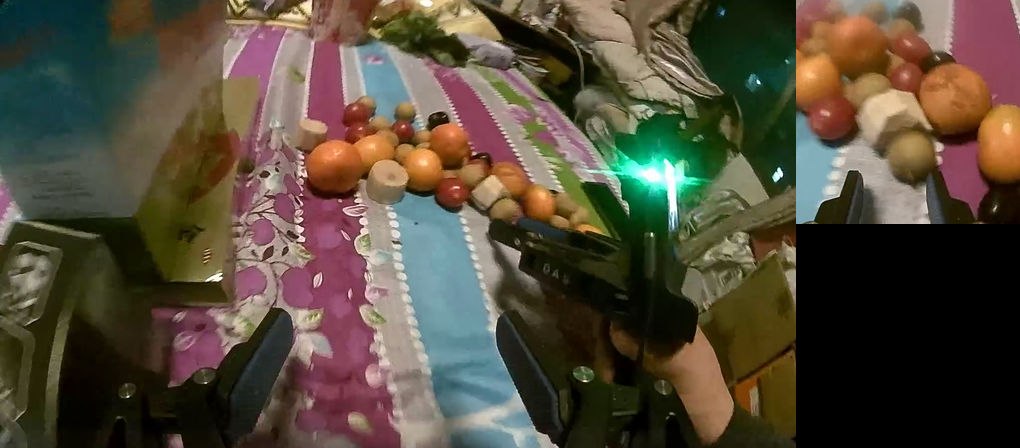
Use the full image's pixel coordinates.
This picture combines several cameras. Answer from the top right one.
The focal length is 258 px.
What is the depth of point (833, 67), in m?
0.16
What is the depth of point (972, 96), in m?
0.13
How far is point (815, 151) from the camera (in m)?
0.15
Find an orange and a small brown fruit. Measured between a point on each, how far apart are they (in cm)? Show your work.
Orange: pixel (1008, 144), depth ~ 10.8 cm
Small brown fruit: pixel (911, 156), depth ~ 12.1 cm
Offset across the image ~ 4.4 cm
Depth offset = 12.1 - 10.8 = 1.3 cm
Distance = sqrt(offset across the image**2 + depth offset**2) = sqrt(4.4**2 + 1.3**2) = 4.6 cm
